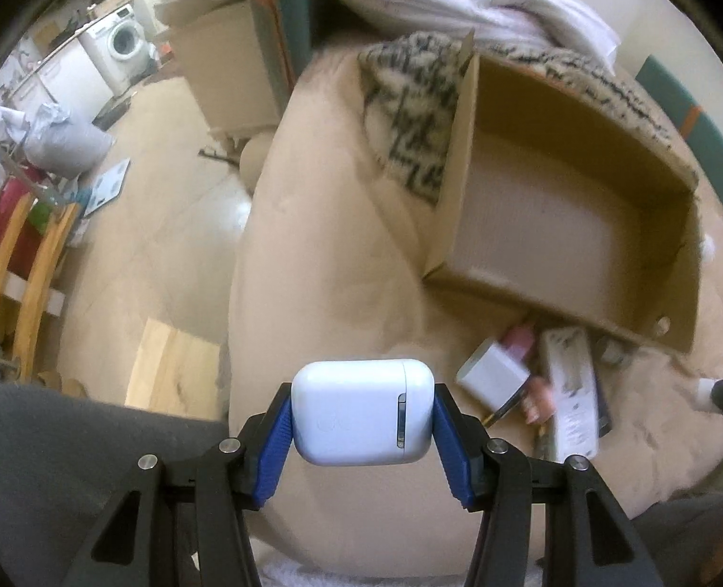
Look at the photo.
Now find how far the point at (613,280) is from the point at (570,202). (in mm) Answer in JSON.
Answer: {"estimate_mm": 115}
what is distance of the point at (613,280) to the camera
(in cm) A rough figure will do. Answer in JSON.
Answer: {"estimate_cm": 27}
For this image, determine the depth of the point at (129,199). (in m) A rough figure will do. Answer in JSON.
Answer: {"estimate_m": 0.91}
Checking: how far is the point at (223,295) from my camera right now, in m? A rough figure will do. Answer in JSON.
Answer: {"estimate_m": 0.78}
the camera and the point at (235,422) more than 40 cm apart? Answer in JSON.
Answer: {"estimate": false}
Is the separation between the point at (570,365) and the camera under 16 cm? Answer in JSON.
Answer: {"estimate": false}
